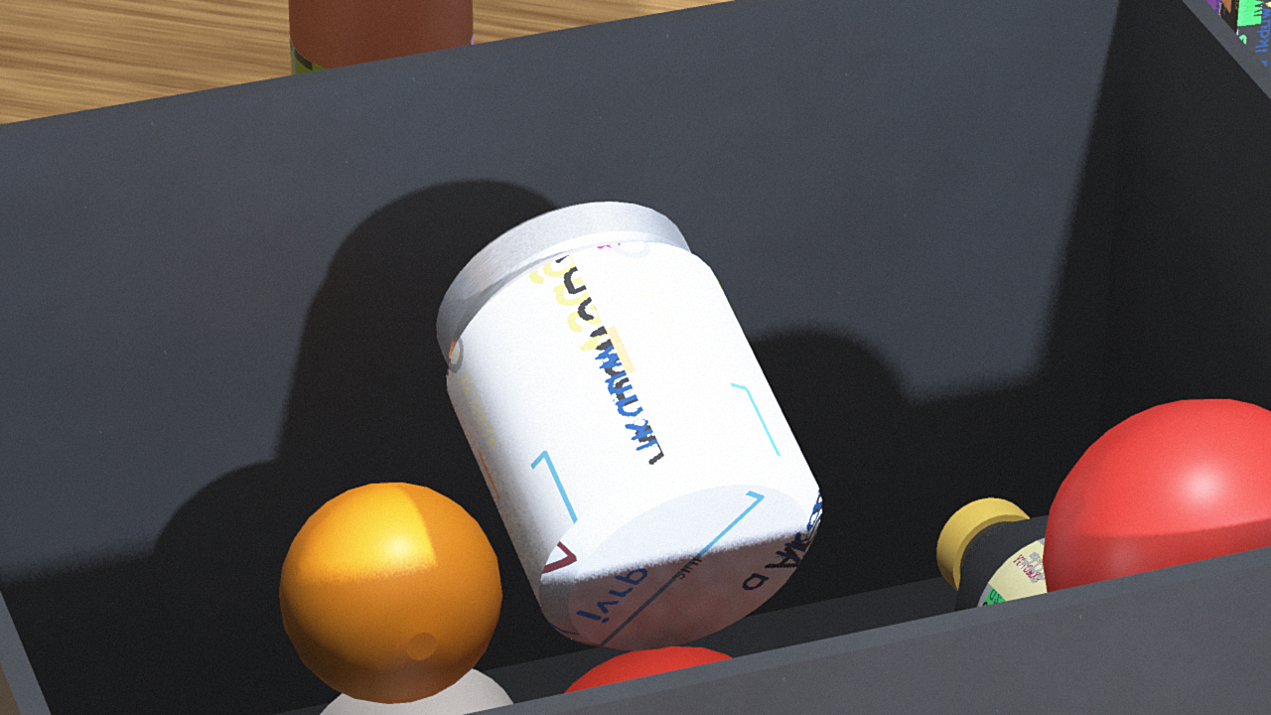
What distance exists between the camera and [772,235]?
1463 mm

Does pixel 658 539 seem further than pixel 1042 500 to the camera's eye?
No

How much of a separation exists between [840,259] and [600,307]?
0.177 m

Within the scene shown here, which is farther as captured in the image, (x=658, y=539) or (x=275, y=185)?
(x=275, y=185)

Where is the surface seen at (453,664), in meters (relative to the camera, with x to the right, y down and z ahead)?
(-0.050, 0.085, 1.367)

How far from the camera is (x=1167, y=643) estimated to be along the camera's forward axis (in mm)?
1196

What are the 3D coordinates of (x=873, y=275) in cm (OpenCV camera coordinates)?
(7.1, -2.5, 148.4)

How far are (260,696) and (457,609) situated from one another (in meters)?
0.150

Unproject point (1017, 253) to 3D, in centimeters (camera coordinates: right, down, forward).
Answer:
(11.6, -3.1, 149.8)

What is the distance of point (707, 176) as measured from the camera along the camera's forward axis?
1.444 meters

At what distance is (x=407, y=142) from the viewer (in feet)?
4.600

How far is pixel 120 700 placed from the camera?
147.3 centimetres

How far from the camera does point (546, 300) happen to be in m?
1.319

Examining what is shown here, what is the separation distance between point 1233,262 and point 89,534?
34.0 cm

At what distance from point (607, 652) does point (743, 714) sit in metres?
0.361

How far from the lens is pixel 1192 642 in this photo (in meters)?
1.199

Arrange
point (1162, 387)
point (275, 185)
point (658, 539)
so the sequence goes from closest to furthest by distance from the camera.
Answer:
1. point (658, 539)
2. point (275, 185)
3. point (1162, 387)

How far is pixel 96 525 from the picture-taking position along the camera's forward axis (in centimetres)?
143.7

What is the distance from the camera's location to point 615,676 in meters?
1.324

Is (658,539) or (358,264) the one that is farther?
(358,264)

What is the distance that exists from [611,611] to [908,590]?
254mm

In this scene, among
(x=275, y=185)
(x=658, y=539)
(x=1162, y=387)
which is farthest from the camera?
(x=1162, y=387)

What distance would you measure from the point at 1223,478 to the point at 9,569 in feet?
1.259
